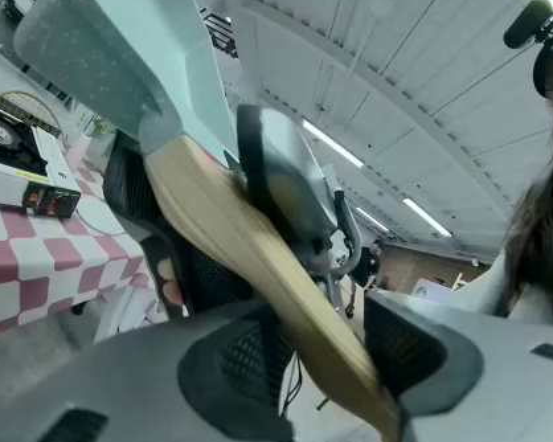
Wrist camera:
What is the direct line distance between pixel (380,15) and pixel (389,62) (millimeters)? 472 millimeters
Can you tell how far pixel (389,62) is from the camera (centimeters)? 131.9 centimeters
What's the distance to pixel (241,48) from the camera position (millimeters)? 2436 millimeters
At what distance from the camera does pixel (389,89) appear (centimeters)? 153.8 centimeters
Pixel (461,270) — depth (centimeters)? 296.0 centimeters
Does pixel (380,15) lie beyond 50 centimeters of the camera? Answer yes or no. yes
